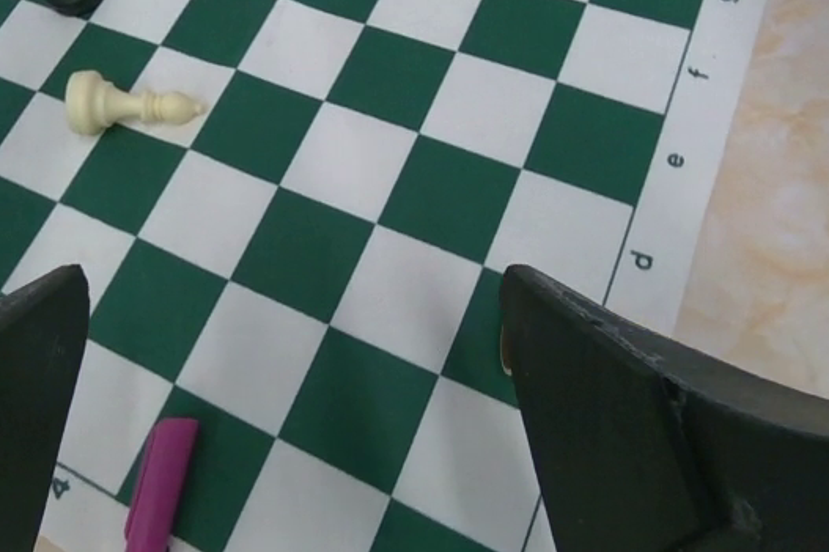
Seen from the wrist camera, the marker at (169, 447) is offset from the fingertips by 4 cm to the left.
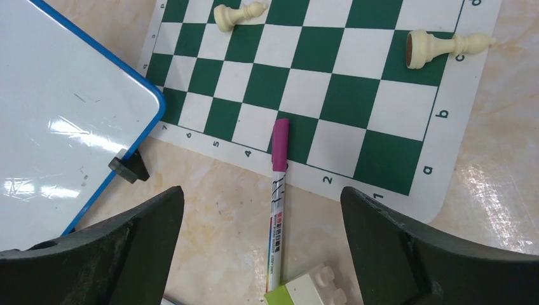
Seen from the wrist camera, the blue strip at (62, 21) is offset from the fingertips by 17 cm to the left.
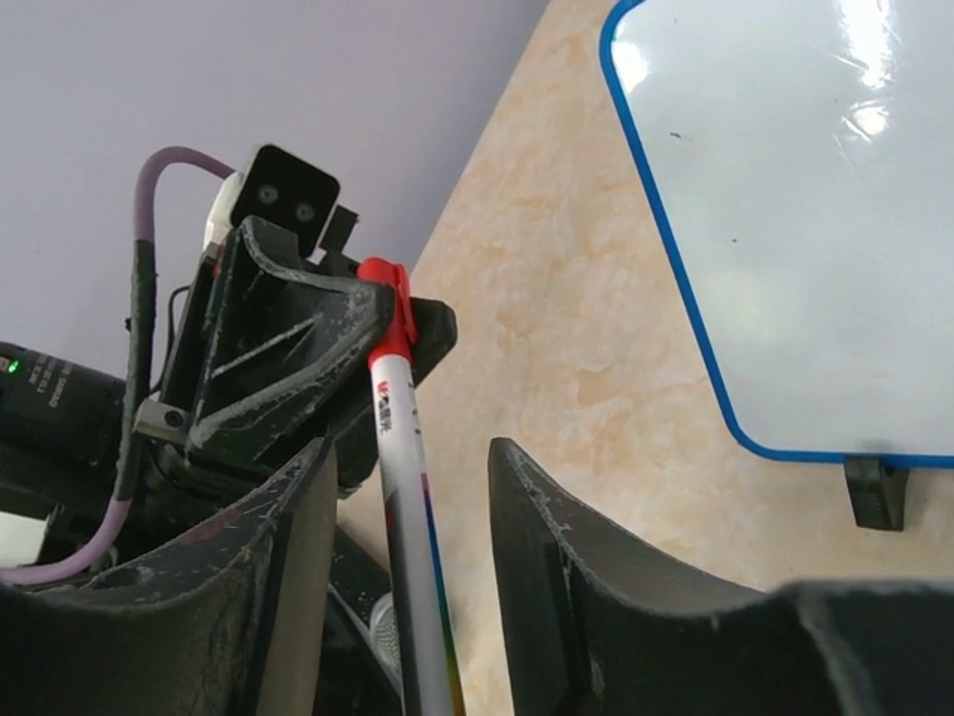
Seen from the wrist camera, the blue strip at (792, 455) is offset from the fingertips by 17 cm to the right.
